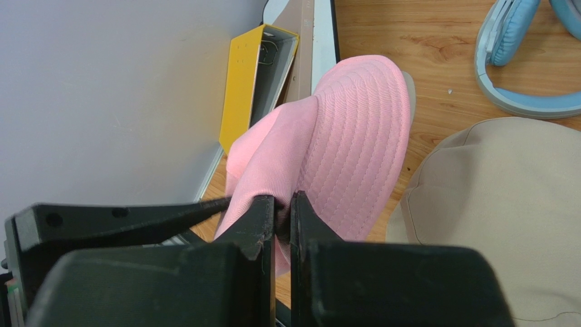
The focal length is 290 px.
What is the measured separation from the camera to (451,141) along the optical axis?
267 mm

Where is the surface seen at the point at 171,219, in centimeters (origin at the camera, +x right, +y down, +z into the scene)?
(-7.3, 3.6, 18.6)

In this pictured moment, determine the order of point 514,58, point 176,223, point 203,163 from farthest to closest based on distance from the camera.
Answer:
point 203,163 → point 514,58 → point 176,223

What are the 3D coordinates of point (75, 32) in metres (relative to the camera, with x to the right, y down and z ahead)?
(-0.394, -0.241, 0.539)

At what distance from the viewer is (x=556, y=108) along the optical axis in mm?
383

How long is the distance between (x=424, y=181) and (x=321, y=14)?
0.374m

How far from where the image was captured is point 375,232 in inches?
19.63

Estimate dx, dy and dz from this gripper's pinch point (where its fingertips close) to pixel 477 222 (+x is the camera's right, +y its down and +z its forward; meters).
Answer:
(0.143, 0.027, 0.067)

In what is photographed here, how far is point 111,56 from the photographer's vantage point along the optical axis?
0.592 metres

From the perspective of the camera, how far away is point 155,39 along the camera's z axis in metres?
0.645

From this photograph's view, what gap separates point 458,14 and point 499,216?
490 mm

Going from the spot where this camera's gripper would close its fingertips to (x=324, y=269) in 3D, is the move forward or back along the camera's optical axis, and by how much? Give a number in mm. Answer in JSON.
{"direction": "back", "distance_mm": 116}

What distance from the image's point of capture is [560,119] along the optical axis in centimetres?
41.1

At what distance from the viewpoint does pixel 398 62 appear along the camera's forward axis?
0.580 metres

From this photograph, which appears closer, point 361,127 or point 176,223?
point 361,127

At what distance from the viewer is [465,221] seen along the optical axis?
221 millimetres

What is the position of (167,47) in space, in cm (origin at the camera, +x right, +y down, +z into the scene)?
(-27.4, -26.4, 66.8)

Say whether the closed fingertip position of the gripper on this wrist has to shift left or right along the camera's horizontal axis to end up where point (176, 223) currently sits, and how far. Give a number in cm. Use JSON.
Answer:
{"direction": "left", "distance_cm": 7.2}

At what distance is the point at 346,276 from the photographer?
3.2cm

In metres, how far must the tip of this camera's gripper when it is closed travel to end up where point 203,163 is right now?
0.722

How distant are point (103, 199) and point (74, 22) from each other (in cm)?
36.6

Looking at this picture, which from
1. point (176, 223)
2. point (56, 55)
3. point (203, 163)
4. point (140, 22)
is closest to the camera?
point (176, 223)

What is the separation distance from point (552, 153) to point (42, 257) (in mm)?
324

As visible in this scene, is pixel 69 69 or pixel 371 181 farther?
pixel 69 69

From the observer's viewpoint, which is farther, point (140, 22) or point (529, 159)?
point (140, 22)

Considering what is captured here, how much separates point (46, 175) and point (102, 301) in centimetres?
70.8

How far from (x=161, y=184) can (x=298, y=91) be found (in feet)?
1.507
